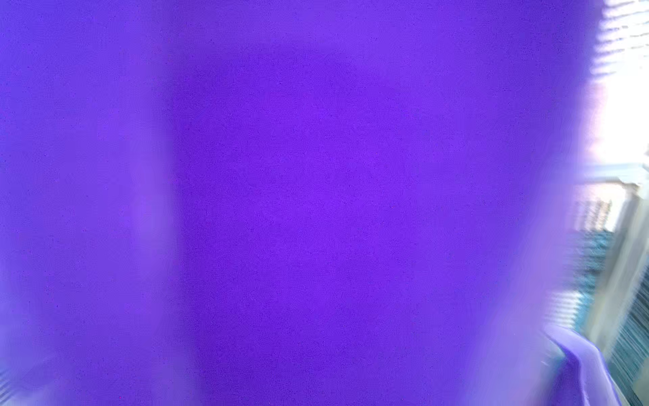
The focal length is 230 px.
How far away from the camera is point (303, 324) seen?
0.163ft

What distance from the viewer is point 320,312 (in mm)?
49

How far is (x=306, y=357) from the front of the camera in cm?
5.6

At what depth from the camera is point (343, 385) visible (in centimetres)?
6.1
